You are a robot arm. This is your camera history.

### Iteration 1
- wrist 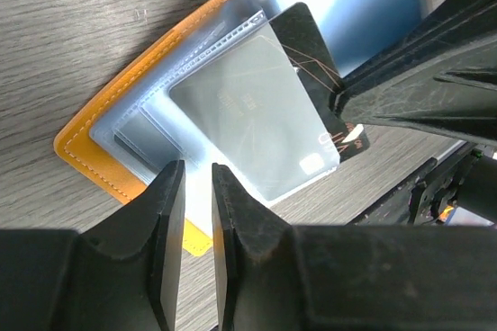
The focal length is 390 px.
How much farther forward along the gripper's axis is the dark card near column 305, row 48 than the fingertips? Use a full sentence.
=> The gripper's remaining advance to be level with the dark card near column 305, row 48 is 2.7 cm.

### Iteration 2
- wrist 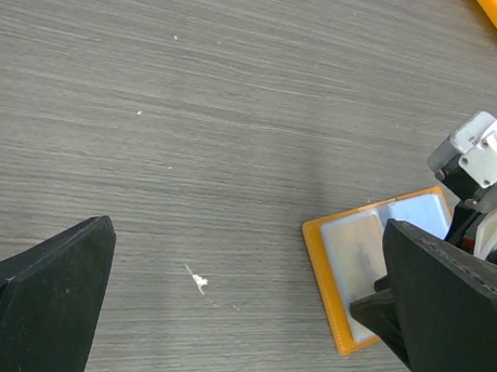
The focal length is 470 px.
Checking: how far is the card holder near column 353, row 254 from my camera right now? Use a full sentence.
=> From the lens, the card holder near column 353, row 254 is about 36.5 cm away.

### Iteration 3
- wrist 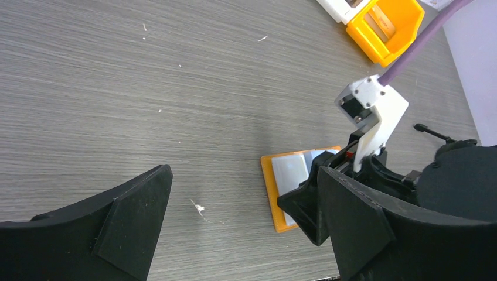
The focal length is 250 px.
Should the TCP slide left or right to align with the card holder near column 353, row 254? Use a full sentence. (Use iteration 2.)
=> Compared with the jaws, the card holder near column 353, row 254 is off to the right.
